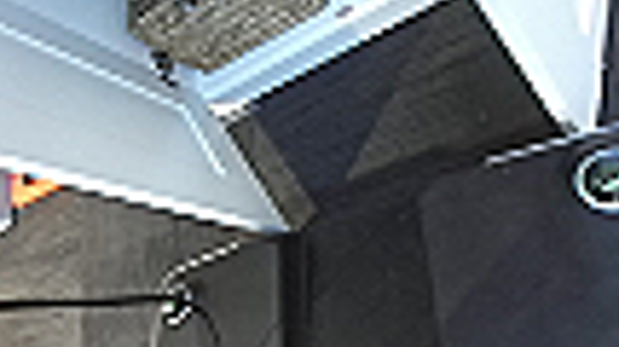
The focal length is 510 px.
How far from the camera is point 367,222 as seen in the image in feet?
2.062

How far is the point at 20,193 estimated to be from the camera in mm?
1480

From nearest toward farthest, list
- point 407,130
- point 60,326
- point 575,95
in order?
point 575,95, point 407,130, point 60,326

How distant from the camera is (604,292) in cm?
41.3

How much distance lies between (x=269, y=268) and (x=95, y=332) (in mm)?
705

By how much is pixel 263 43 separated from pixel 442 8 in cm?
33.7

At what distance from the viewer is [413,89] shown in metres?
0.888

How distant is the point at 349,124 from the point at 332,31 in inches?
6.71

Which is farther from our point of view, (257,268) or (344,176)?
(344,176)

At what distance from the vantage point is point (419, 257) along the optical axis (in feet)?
1.844

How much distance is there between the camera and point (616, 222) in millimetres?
426

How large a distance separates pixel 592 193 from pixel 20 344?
140.8 centimetres

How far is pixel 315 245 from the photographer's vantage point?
66.3cm

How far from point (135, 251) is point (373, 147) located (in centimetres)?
59.1

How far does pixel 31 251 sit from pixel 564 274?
1.387 metres

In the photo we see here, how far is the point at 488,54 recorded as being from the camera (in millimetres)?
824

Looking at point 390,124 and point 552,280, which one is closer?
point 552,280

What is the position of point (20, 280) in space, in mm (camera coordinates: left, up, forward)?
(812, -301, 1384)

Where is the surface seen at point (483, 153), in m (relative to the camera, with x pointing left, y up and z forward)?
(-0.268, 0.031, 0.791)

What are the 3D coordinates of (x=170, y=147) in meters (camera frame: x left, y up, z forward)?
(0.220, 0.041, 0.800)

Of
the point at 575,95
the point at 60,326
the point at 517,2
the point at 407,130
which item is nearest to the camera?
the point at 517,2

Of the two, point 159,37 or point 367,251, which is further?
point 159,37

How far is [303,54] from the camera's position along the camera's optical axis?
988 millimetres
